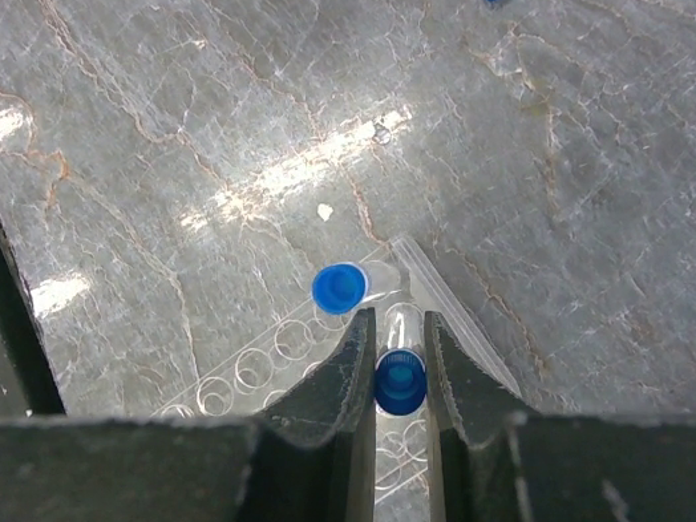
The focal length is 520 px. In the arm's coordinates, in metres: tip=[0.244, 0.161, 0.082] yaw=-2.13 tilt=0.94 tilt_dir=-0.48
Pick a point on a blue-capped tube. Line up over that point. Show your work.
Blue-capped tube: pixel (400, 380)
Where the gripper would land: (422, 315)
Offset right in the picture ≈ 0.003 m
Offset up in the picture ≈ -0.010 m
Picture right, in the arm's axes = (cos(yaw), sin(yaw)) = (cos(-2.13), sin(-2.13)) = (-0.531, -0.848)
Picture up, in the arm's axes = (-sin(yaw), cos(yaw)) = (0.848, -0.531)
Move = offset right * picture right + offset up * picture up = 0.003 * (-0.531, -0.848) + (-0.010) * (0.848, -0.531) = (-0.010, 0.003) m
Goal = tip + move = (0.244, 0.161) + (-0.010, 0.003) = (0.234, 0.164) m
Distance to move = sqrt((-0.010)^2 + 0.003^2) = 0.010 m
Lined up before moving (within 0.02 m)? 0.010 < 0.02, so yes
